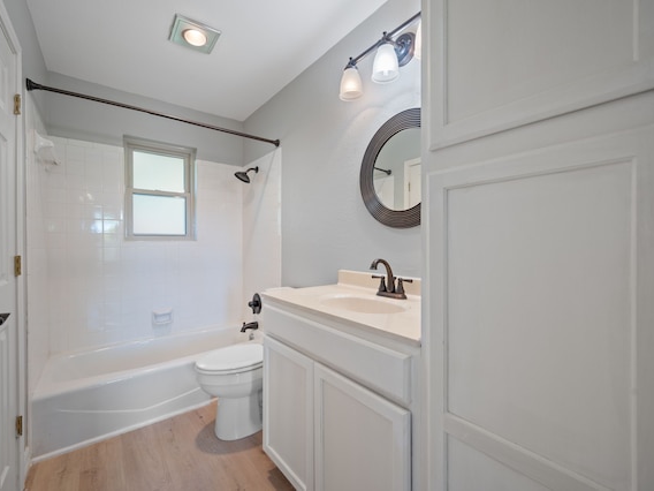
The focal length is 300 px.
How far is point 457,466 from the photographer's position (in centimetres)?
72

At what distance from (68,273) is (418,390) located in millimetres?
2670

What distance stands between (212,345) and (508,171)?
9.34 ft

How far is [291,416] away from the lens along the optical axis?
4.37 ft

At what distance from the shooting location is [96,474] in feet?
4.95

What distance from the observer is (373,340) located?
3.13ft

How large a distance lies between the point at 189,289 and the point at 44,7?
2.13m

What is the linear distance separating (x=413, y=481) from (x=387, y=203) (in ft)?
3.89

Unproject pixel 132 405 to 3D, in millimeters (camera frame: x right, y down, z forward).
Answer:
(-1266, 1039, 1893)

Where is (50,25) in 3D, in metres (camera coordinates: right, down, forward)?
(-1.66, -1.31, 1.72)

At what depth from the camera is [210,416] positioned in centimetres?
204

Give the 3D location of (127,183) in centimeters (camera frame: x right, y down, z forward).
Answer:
(-177, -54, 256)

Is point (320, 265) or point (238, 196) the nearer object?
point (320, 265)

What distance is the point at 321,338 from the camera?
114 cm

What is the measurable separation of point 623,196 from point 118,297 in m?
3.02

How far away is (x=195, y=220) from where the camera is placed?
285 centimetres

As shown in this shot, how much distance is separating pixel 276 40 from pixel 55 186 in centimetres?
195

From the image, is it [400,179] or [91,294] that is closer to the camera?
[400,179]

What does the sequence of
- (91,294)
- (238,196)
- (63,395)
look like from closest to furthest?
(63,395), (91,294), (238,196)

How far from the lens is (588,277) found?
540 mm

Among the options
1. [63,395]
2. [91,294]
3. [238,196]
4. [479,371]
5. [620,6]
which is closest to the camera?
[620,6]

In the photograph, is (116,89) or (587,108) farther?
(116,89)

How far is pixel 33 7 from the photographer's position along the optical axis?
5.18 feet
